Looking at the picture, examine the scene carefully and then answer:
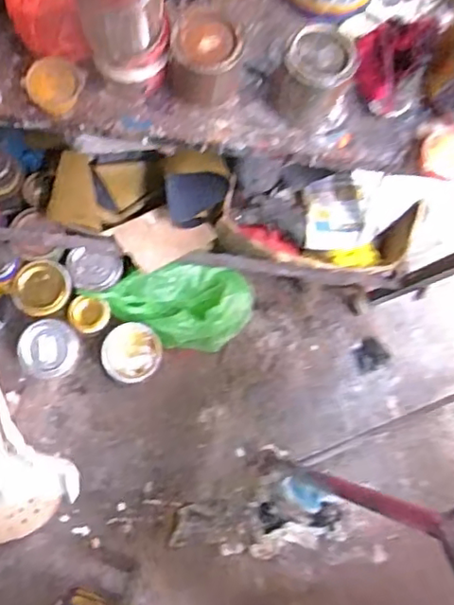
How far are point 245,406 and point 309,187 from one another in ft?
1.490

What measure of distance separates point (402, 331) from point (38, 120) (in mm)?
941

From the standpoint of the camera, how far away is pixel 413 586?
115.8 centimetres

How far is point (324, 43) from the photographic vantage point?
51.5 centimetres

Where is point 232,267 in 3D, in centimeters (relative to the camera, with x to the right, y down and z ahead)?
(0.7, -6.9, 109.9)

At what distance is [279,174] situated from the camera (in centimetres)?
102.6

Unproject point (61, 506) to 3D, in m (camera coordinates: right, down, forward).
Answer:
(-0.310, 0.370, 1.134)

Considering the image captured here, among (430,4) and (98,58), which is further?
(430,4)

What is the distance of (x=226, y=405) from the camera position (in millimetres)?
1216

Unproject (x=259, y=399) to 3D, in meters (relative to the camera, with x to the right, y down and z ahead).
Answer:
(0.061, 0.185, 1.224)

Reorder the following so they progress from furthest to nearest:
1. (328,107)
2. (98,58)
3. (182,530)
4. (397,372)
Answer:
(397,372), (182,530), (328,107), (98,58)

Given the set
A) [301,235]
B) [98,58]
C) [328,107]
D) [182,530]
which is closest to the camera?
[98,58]

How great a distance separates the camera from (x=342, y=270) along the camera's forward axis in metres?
1.047

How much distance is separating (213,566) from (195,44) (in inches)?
37.54

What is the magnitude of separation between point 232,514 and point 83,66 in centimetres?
88.5

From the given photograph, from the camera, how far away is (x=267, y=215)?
1008 millimetres

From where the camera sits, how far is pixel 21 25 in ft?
1.642

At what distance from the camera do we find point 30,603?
1107mm

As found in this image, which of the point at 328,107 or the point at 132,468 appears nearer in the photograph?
the point at 328,107

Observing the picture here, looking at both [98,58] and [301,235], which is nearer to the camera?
[98,58]

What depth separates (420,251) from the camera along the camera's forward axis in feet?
4.239

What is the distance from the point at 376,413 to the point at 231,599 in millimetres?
437

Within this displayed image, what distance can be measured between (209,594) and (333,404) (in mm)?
413
